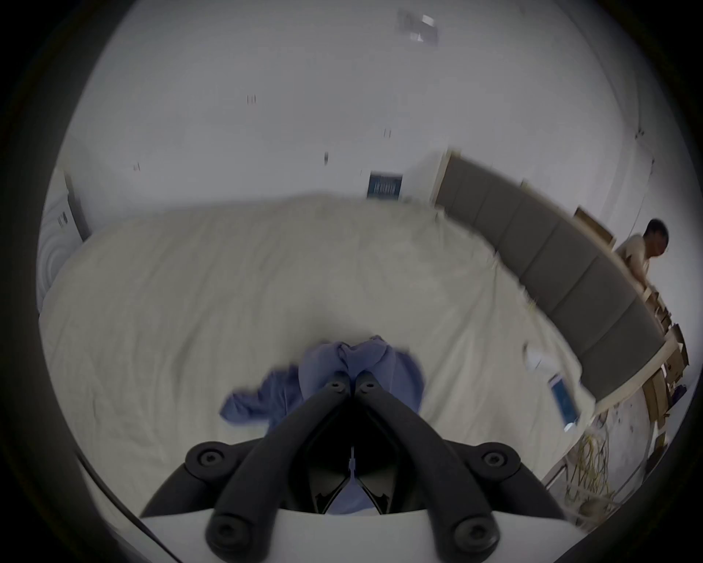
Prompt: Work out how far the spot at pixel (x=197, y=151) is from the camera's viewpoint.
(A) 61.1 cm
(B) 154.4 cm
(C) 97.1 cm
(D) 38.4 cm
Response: A

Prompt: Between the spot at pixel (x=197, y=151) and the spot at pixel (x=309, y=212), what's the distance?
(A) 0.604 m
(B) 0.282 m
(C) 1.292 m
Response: A

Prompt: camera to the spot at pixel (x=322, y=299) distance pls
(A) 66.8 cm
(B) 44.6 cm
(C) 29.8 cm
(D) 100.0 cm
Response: B

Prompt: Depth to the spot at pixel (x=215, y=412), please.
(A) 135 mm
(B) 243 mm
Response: B

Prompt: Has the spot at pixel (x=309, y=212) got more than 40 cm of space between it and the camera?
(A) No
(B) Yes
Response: B

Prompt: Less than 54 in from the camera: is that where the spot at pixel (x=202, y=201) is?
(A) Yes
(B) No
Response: A

